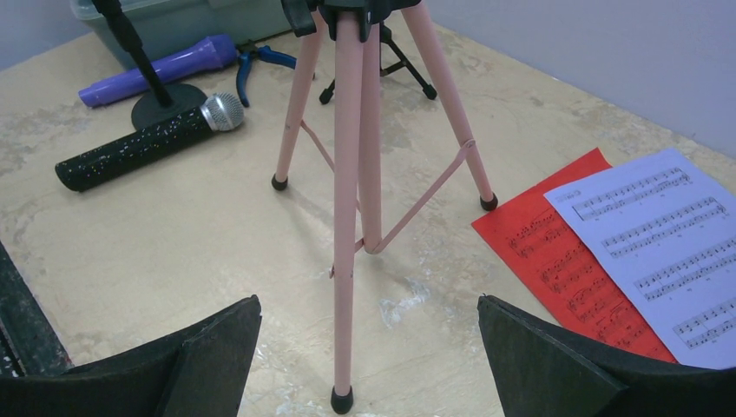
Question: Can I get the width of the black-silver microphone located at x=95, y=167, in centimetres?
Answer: 4.1

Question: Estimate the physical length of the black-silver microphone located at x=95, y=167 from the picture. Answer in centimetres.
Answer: 23.3

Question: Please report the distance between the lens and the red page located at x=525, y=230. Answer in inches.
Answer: 17.0

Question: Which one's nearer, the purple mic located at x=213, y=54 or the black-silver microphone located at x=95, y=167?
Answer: black-silver microphone

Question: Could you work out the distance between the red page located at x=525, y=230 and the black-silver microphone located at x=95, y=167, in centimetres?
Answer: 52.4

